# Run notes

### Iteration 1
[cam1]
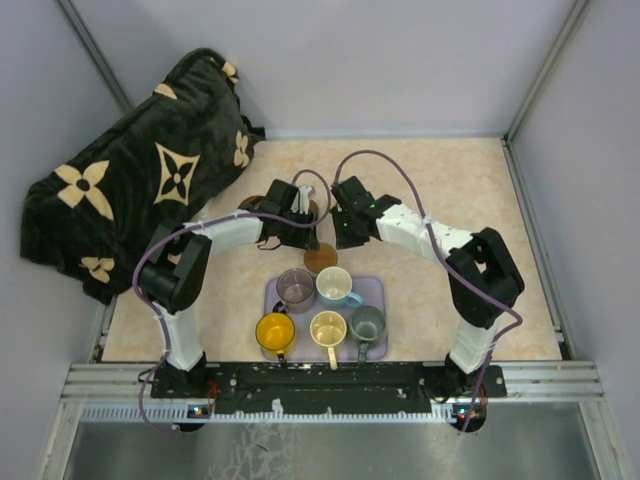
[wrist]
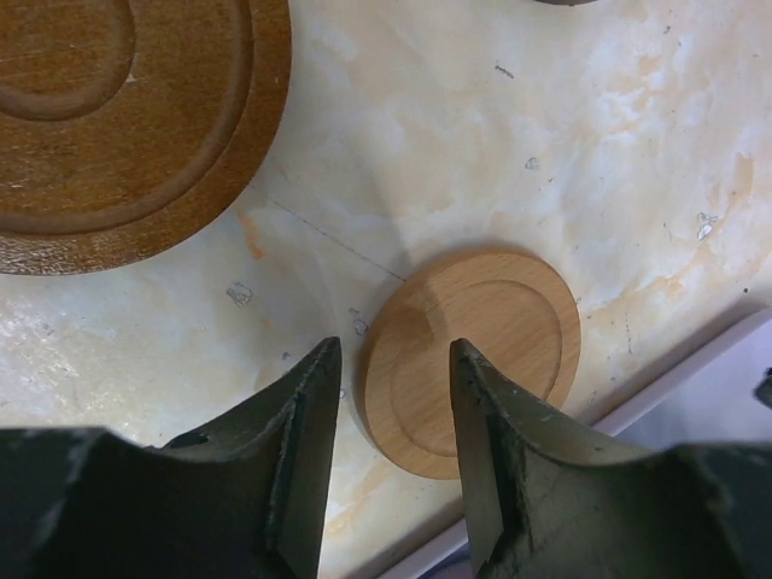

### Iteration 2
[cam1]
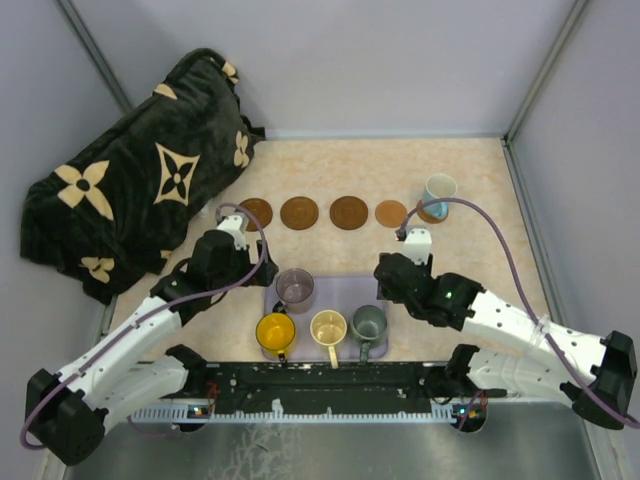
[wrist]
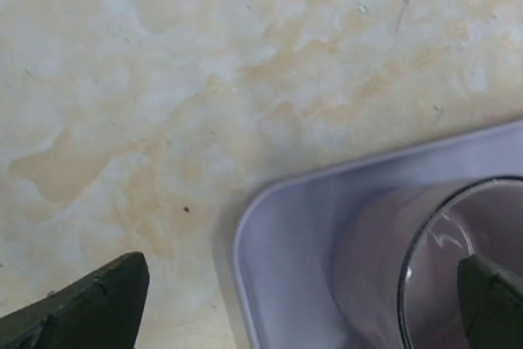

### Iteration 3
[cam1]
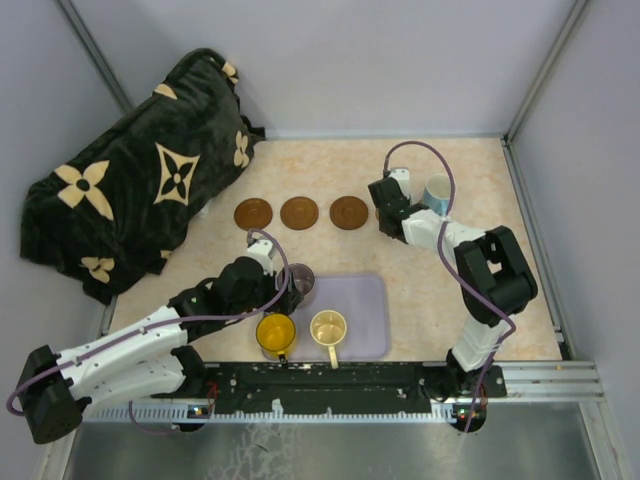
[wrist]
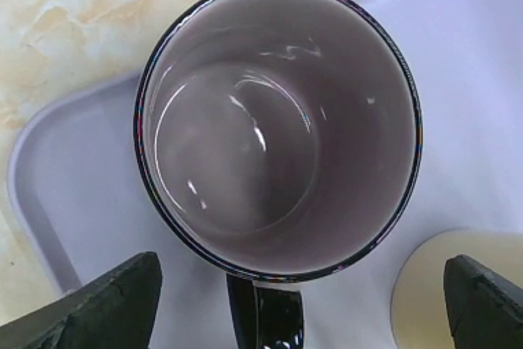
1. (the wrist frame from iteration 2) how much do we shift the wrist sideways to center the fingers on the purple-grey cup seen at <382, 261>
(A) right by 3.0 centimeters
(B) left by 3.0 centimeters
A
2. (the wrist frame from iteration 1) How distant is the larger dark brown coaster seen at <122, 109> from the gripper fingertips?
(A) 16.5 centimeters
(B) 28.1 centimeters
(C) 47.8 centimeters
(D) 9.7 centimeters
D
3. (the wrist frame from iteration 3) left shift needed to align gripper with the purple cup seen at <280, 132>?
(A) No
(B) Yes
B
